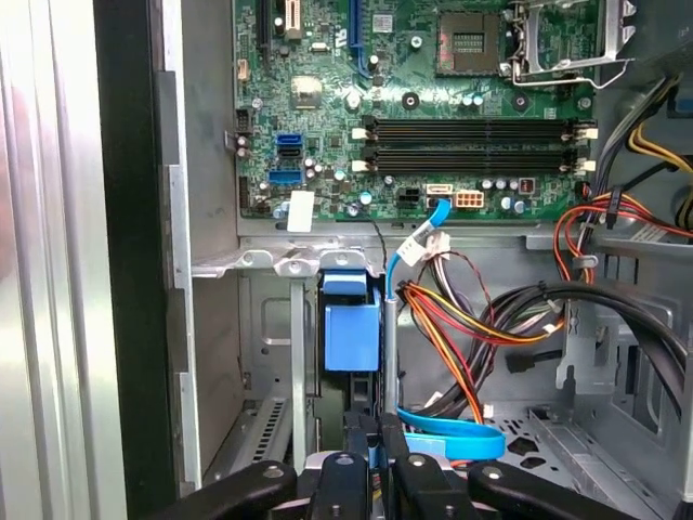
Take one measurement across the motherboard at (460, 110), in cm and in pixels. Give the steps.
Real size ≈ 24.2 cm
Opposite edges: (236, 110), (591, 110)
Apparent size = 591 - 236 = 355 px
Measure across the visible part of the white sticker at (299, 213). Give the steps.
Real size ≈ 2.5 cm
Opposite edges: (298, 232), (302, 191)
Apparent size = √((302 - 298)² + (232 - 191)²) = 41 px
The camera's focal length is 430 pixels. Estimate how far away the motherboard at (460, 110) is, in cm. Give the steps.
Depth = focal length · real size / apparent size = 430 · 24.2 / 355 = 29.3 cm
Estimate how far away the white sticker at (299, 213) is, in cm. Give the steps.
Depth = focal length · real size / apparent size = 430 · 2.5 / 41 = 26.2 cm
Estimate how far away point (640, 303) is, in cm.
24.2
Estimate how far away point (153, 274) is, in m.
0.150
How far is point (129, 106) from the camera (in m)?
0.144
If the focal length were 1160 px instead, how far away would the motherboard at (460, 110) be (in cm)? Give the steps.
Depth = focal length · real size / apparent size = 1160 · 24.2 / 355 = 79.1 cm
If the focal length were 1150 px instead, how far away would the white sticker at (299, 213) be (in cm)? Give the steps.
Depth = focal length · real size / apparent size = 1150 · 2.5 / 41 = 70.1 cm
